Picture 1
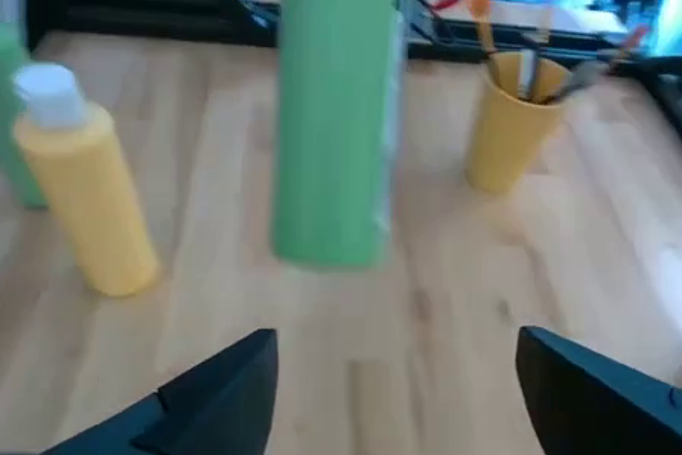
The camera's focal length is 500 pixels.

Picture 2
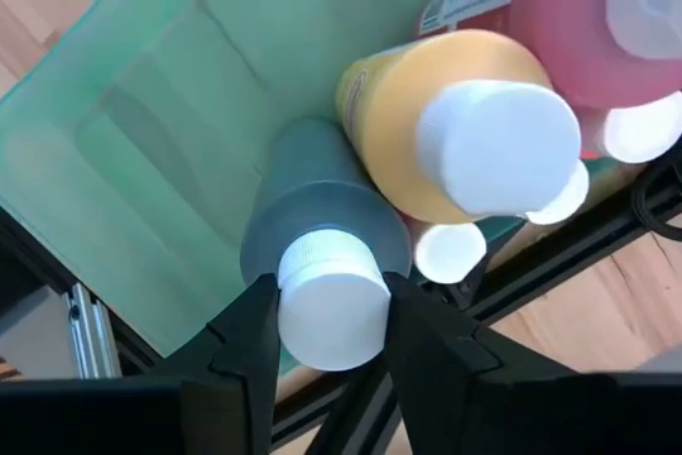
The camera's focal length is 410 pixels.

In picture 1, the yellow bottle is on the left.
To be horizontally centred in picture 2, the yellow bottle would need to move left.
